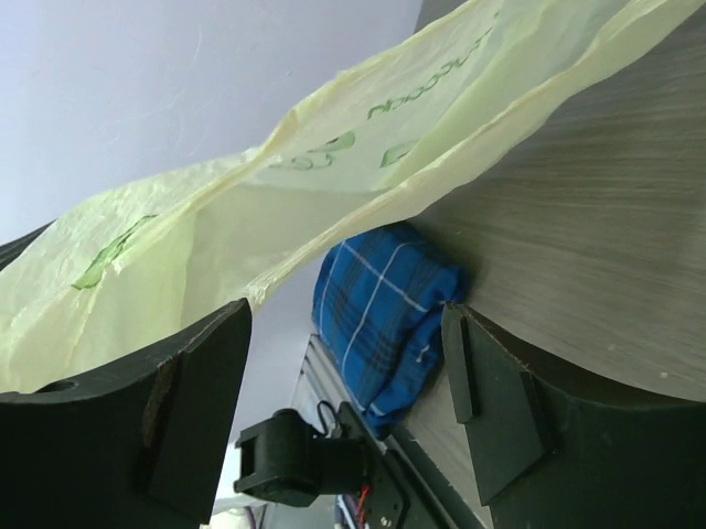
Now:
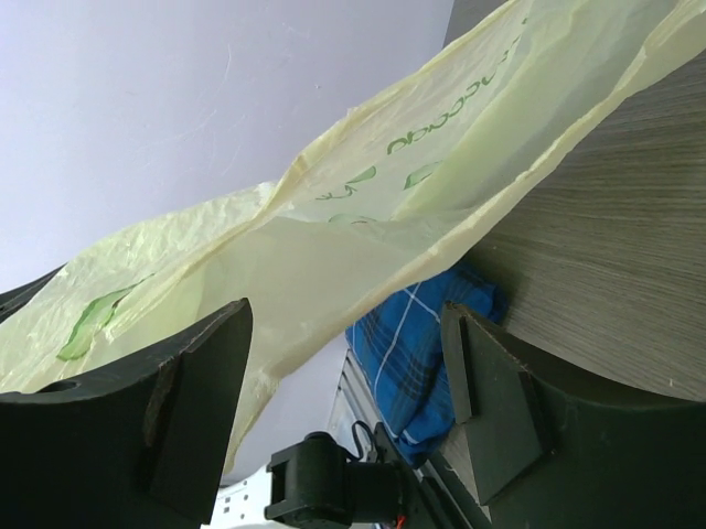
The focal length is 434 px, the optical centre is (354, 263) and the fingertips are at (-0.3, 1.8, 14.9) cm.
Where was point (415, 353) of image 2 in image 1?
[383, 330]
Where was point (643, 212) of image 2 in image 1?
[592, 199]
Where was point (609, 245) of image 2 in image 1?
[562, 229]
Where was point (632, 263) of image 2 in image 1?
[582, 245]
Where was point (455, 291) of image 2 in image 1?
[422, 271]
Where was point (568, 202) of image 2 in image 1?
[527, 190]
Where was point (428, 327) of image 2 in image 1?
[397, 306]
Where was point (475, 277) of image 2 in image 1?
[441, 259]
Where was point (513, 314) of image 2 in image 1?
[475, 294]
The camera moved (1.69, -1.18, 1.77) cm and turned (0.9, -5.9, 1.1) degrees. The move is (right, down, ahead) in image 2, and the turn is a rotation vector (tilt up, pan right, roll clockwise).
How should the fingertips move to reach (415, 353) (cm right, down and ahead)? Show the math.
Match in image 1: (383, 330)
Lens distortion: small
Without the rotation = (383, 330) rotated by (-0.9, 5.9, -1.1) degrees = (430, 337)
Shift in y = 337 − 353 = -16 px
Pixels from centre = 337 − 263 = 74 px
Depth = (focal length × move down − pixels from centre × move ahead) ÷ shift = (434 × (-1.18) − 74 × 1.77) ÷ (-16) = (-512.12 − 130.98) ÷ (-16) = -643.1 ÷ (-16) = 40.2 cm
Right of the camera = (x − centre x) × depth ÷ focal length = (415 − 354) × 40.2 ÷ 434 = 5.7 cm
Down from the camera = (y − centre y) × depth ÷ focal length = (353 − 263) × 40.2 ÷ 434 = 8.3 cm
From the fingertips = (right, down, depth) − fingertips = (5.7, 8.3, 40.2) − (-0.3, 1.8, 14.9) = (6.0, 6.5, 25.3) cm
Between the fingers? no
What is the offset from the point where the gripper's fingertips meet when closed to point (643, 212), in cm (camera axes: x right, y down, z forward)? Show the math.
Match in image 1: (592, 199)
Lens distortion: small
Without the rotation = (592, 199) rotated by (-0.9, 5.9, -1.1) degrees = (652, 197)
Shift in y = 197 − 212 = -15 px
Pixels from centre = 197 − 263 = -66 px
Depth = (focal length × move down − pixels from centre × move ahead) ÷ shift = (434 × (-1.18) − (-66) × 1.77) ÷ (-15) = (-512.12 − (-116.82)) ÷ (-15) = -395.3 ÷ (-15) = 26.4 cm
Right of the camera ≈ 17.9 cm
Down from the camera ≈ -3.2 cm
From the fingertips = (right, down, depth) − fingertips = (17.9, -3.2, 26.4) − (-0.3, 1.8, 14.9) = (18.2, -5.0, 11.5) cm
Between the fingers? no
